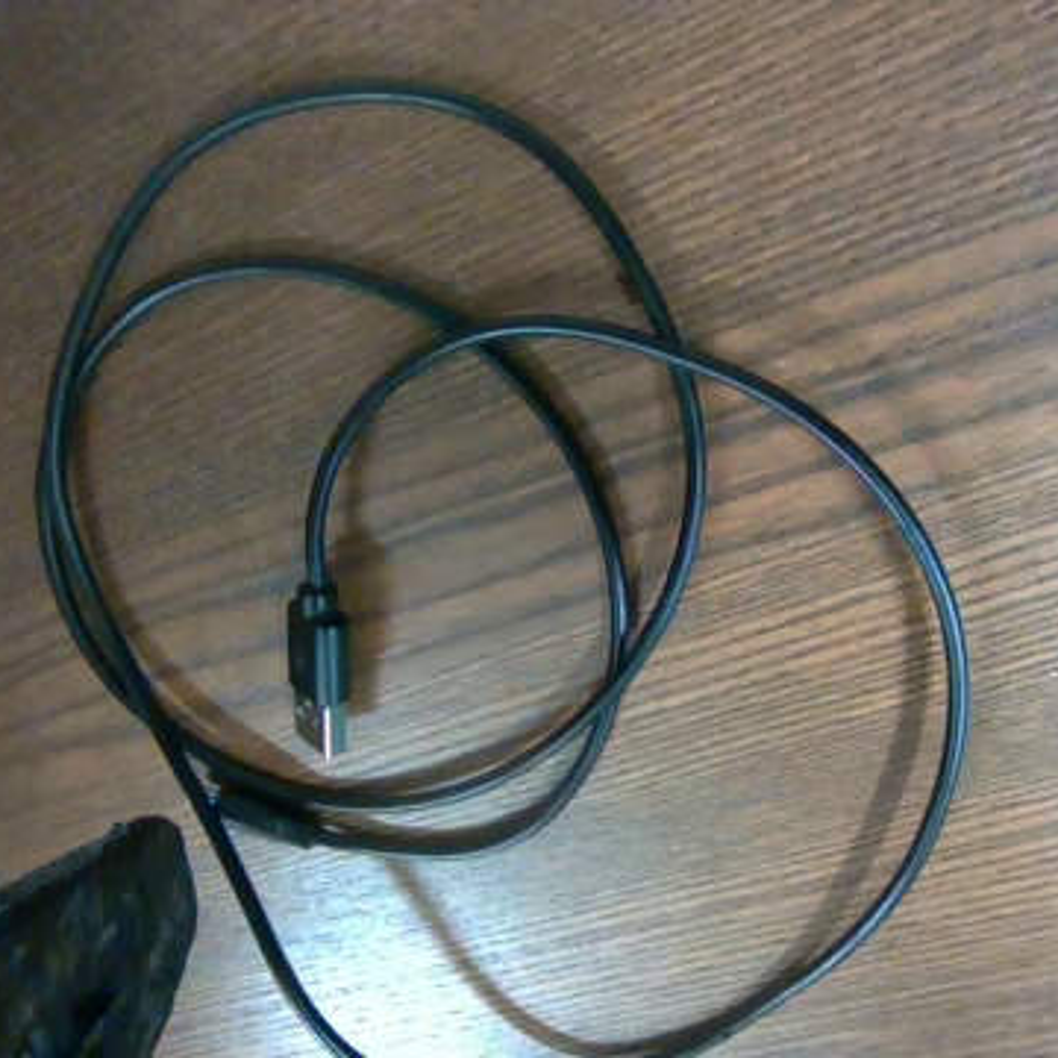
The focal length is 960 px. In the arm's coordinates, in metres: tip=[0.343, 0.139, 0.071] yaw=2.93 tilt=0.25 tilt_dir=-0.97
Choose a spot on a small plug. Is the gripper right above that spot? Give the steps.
Small plug: pixel (318, 621)
Where the gripper would land: (743, 611)
Gap right in the image ~ -0.079 m
Gap up in the image ~ -0.005 m
Image right, in the arm's axes = (cos(yaw), sin(yaw)) = (cos(2.93), sin(2.93)) = (-0.978, 0.210)
Image up, in the arm's axes = (-sin(yaw), cos(yaw)) = (-0.210, -0.978)
Move = gap right * image right + gap up * image up = -0.079 * (-0.978, 0.210) + (-0.005) * (-0.210, -0.978) = (0.078, -0.012) m
Goal = tip + move = (0.343, 0.139) + (0.078, -0.012) = (0.421, 0.127) m
Distance to move = sqrt(0.078**2 + (-0.012)**2) = 0.079 m
Lined up (within 0.02 m)? 0.079 >= 0.02, so no
